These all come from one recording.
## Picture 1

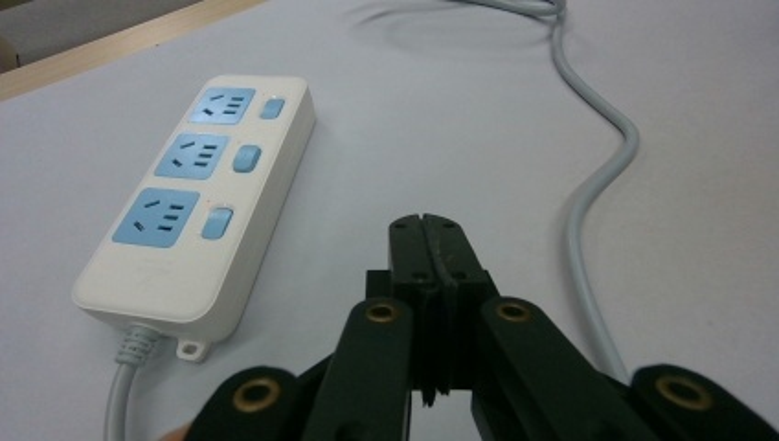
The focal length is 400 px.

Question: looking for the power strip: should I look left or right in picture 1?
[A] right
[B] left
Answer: B

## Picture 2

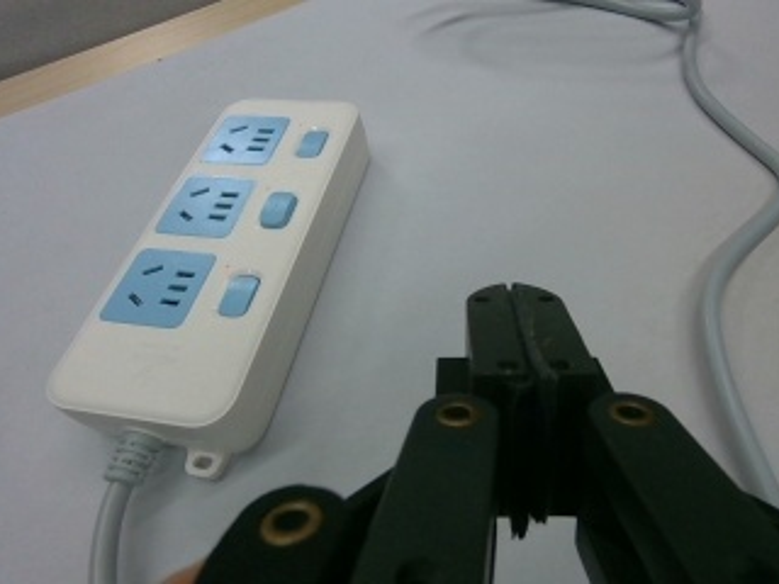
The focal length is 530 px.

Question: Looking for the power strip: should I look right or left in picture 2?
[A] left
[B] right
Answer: A

